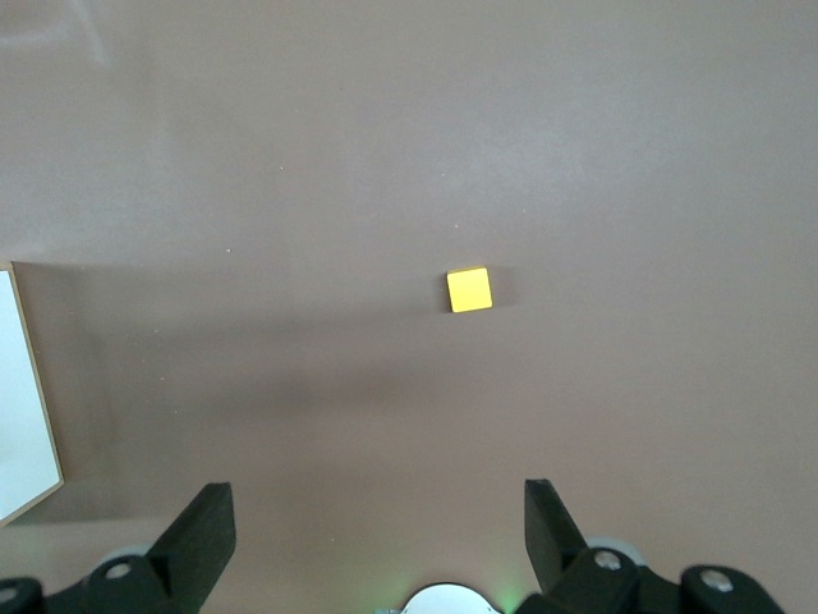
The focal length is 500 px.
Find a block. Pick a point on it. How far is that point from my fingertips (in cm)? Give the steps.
Where the fingertips would meet: at (379, 489), depth ≈ 16.4 cm
Block: at (469, 288), depth ≈ 62.9 cm
Ahead = object depth − fingertip depth = 62.9 − 16.4 = 46.5 cm
Right of the fingertips ≈ 8.4 cm
Down from the fingertips ≈ -8.6 cm
Total distance = √(ahead² + right² + down²) = √(46.5² + 8.4² + (-8.6)²) = 48.0 cm
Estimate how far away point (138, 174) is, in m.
0.676
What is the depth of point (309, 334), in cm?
69.4
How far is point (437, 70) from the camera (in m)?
0.621
